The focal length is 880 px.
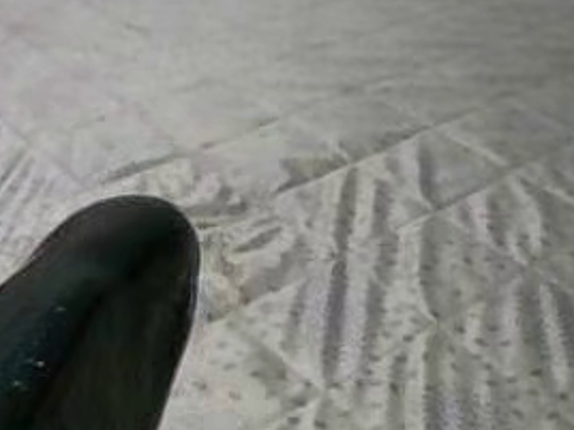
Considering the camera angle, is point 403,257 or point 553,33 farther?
point 553,33

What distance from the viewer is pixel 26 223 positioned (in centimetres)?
68.9

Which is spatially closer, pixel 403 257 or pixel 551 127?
pixel 403 257

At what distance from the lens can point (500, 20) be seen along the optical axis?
99.1 cm

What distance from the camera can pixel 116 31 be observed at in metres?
0.962

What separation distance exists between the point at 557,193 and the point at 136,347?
66.7 cm

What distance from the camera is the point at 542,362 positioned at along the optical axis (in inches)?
21.73

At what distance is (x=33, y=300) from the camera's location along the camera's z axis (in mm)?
77

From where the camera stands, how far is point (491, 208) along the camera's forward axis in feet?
2.265

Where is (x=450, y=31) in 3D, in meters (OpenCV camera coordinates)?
(0.184, -0.207, 0.963)

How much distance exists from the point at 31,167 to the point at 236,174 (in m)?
0.168

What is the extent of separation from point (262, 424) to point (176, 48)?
51.2 cm

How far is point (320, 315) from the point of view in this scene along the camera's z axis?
1.956ft

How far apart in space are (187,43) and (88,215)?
0.863m

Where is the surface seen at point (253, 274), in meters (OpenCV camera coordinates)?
(-0.023, 0.043, 0.634)

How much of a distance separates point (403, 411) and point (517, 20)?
2.019ft

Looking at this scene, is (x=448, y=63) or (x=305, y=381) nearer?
(x=305, y=381)

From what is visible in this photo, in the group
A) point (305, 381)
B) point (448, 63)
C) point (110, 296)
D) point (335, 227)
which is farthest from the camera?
point (448, 63)

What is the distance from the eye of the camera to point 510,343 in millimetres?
568

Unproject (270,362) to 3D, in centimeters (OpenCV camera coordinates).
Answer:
(-0.9, 9.4, 56.3)

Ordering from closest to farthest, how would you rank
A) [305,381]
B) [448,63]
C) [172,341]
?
[172,341]
[305,381]
[448,63]

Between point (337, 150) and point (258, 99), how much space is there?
0.117 meters

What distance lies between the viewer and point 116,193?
71.9 centimetres
